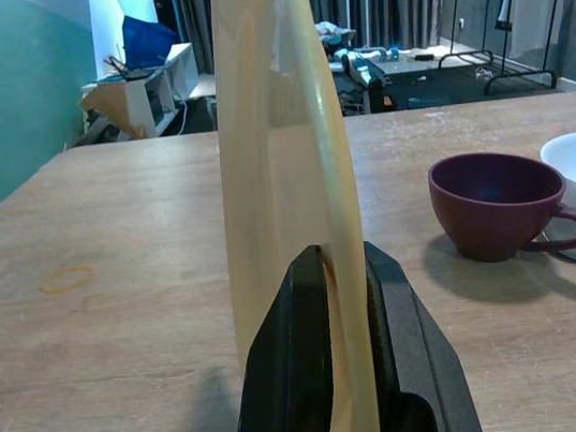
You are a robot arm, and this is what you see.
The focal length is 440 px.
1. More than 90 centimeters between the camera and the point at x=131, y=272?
no
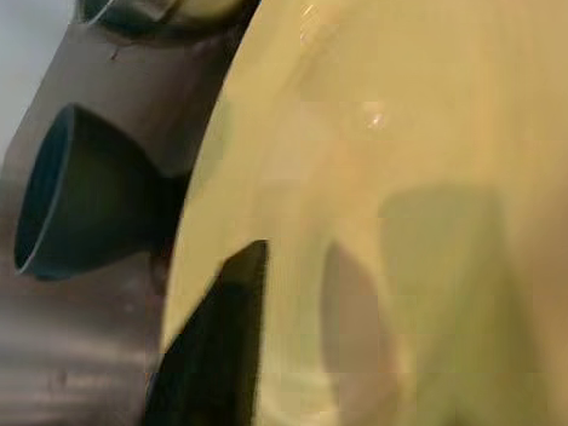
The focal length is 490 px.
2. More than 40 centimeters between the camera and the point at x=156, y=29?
no
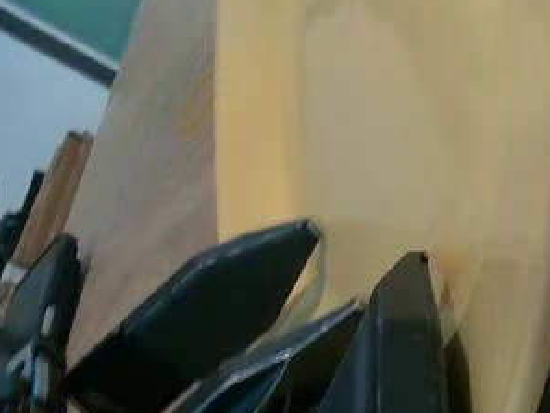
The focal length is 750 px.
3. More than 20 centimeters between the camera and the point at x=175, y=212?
yes
